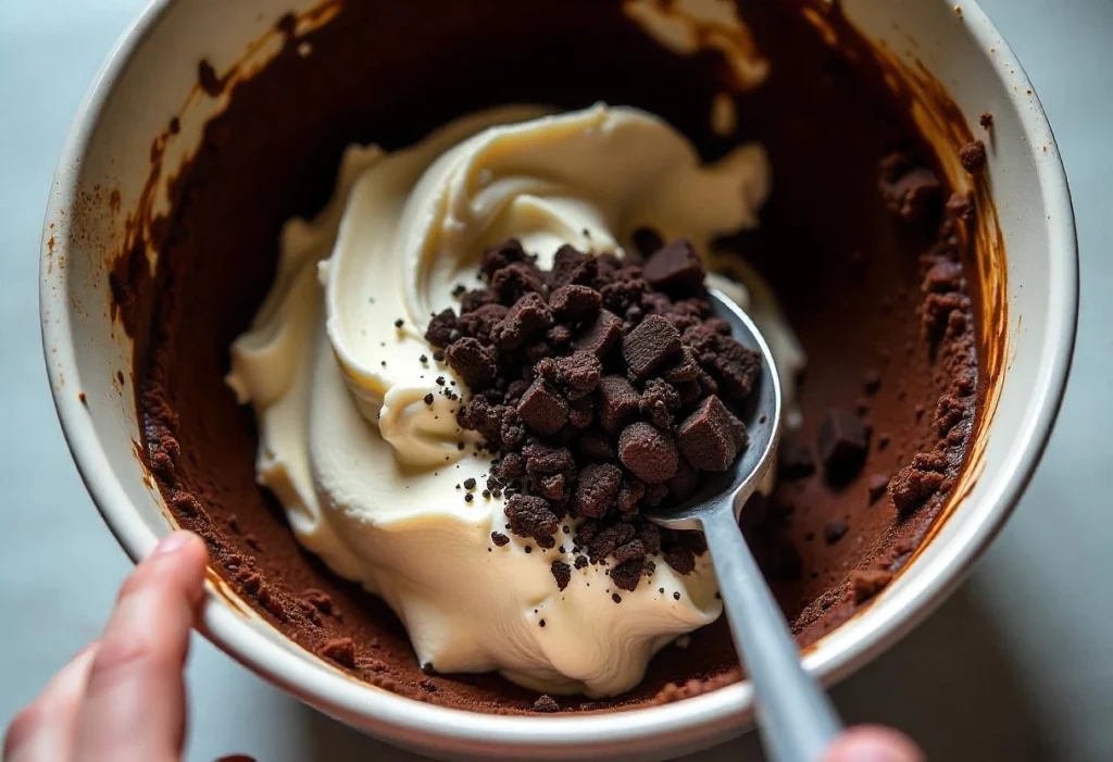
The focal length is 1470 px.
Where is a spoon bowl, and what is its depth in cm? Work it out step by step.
Pixel: (755, 431)
Endpoints: (698, 528), (760, 333)
Span in the image = sqrt((760 - 698)^2 + (528 - 333)^2) = 205 px
Actual span ≈ 4.4 cm
Distance = focal length * actual span / span in the image = 1470 * 4.4 / 205 = 31.6 cm
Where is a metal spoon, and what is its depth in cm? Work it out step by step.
Pixel: (746, 583)
Endpoints: (712, 289), (786, 760)
Span in the image = sqrt((786 - 712)^2 + (760 - 289)^2) = 477 px
Actual span ≈ 8.6 cm
Distance = focal length * actual span / span in the image = 1470 * 8.6 / 477 = 26.5 cm
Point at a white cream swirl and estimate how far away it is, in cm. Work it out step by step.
Pixel: (411, 444)
Endpoints: (437, 666), (496, 110)
Span in the image = sqrt((496 - 437)^2 + (666 - 110)^2) = 559 px
Actual span ≈ 12.5 cm
Distance = focal length * actual span / span in the image = 1470 * 12.5 / 559 = 32.9 cm
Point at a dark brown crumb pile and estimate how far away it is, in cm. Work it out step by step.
Pixel: (600, 394)
Endpoints: (557, 253), (653, 567)
Span in the image = sqrt((653 - 557)^2 + (567 - 253)^2) = 328 px
Actual span ≈ 6.8 cm
Distance = focal length * actual span / span in the image = 1470 * 6.8 / 328 = 30.5 cm
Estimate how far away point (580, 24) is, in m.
0.351
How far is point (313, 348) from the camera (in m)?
0.341
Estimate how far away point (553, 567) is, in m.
0.300
